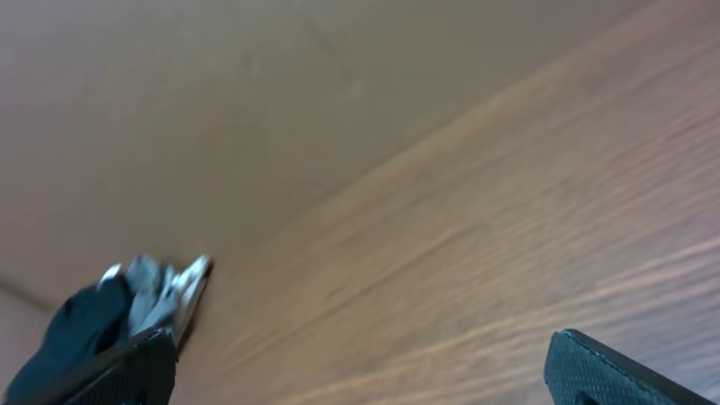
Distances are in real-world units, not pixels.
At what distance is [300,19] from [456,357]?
1.482ft

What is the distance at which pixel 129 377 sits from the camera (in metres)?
0.08

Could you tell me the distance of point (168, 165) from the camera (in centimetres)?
67.3

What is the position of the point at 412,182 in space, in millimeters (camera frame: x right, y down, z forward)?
(71, -26, 535)

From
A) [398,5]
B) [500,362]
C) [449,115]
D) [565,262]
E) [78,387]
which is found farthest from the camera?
[449,115]

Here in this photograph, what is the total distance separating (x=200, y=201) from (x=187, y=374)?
30.0cm

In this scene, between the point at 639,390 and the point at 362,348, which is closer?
the point at 639,390

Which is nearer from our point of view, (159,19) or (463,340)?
(463,340)

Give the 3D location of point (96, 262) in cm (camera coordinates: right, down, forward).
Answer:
(-55.1, 12.6, 82.9)

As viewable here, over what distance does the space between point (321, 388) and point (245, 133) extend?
0.41m

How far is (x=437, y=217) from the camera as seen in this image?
441 mm

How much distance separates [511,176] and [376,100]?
0.25m

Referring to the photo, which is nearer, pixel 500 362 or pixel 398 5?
pixel 500 362

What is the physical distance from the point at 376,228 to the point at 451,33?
0.28m

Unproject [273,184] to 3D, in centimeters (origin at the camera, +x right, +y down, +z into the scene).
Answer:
(-14.7, -3.2, 68.3)

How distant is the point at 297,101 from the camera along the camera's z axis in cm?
59.4

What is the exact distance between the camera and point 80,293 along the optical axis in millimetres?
663

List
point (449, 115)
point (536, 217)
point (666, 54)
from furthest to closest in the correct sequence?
1. point (449, 115)
2. point (666, 54)
3. point (536, 217)

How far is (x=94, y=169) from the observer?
0.69 metres

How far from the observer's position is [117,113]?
0.62m

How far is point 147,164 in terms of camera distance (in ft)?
2.22

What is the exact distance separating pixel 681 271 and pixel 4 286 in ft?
3.94

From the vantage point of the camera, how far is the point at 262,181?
681 mm
